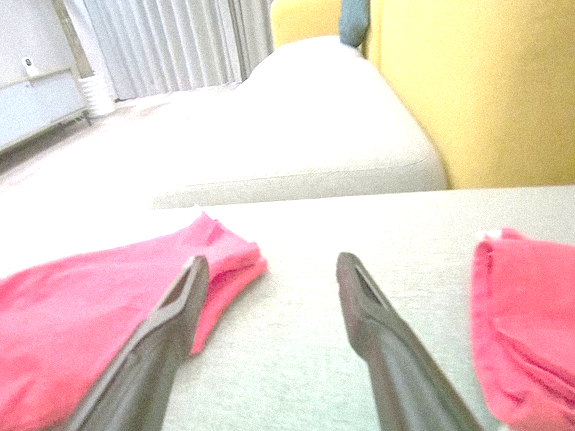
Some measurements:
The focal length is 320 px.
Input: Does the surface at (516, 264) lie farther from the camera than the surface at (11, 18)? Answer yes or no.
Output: no
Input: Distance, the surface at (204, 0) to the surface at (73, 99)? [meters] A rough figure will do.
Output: 1.6m
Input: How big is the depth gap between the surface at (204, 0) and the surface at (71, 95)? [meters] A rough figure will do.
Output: 0.6m
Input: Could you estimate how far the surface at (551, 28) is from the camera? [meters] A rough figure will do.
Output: 0.4m
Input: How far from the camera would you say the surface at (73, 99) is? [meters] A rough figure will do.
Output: 2.6m
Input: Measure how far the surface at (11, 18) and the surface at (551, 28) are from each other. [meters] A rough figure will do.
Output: 3.5m
